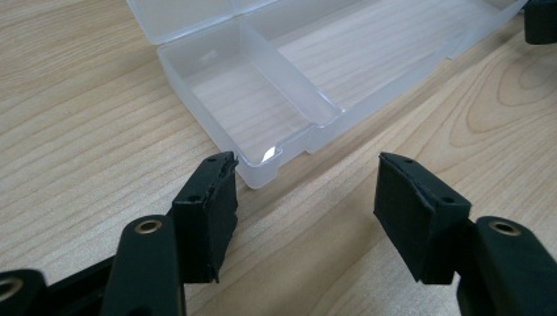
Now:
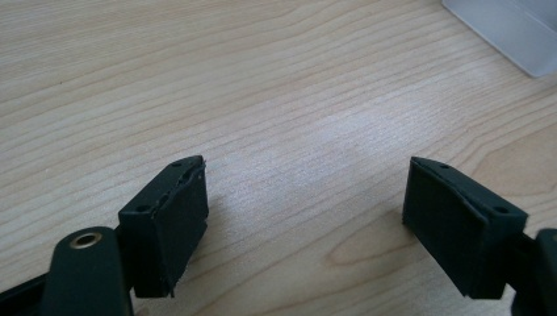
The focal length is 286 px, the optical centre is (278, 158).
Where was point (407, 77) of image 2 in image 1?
[93, 216]
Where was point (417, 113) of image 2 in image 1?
hidden
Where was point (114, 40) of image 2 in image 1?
out of view
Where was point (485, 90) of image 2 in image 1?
hidden
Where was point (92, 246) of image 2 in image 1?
on the gripper
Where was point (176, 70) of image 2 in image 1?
out of view
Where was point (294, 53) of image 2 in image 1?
out of view
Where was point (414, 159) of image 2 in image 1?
on the gripper
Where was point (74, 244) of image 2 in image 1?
on the gripper
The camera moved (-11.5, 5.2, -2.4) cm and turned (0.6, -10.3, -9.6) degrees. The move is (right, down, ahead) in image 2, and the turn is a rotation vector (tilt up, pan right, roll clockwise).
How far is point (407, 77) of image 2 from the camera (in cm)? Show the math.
Same point in image 1: (93, 216)
Lens distortion: small
Corrected for the turn = (93, 216) rotated by (-0.6, 10.3, 9.6) degrees = (152, 189)
Disparity in x = 152 - 407 = -255 px
Pixels from centre = 152 - 278 = -126 px
Depth = (focal length * move right - pixels from centre * move ahead) / disparity = (286 * (-11.5) - (-126) * (-2.4)) / (-255) = (-3289 - 302.4) / (-255) = -3591.4 / (-255) = 14.1 cm
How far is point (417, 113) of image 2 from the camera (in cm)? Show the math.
Same point in image 1: hidden, so can't triangulate
Estimated depth ~ 12.8 cm
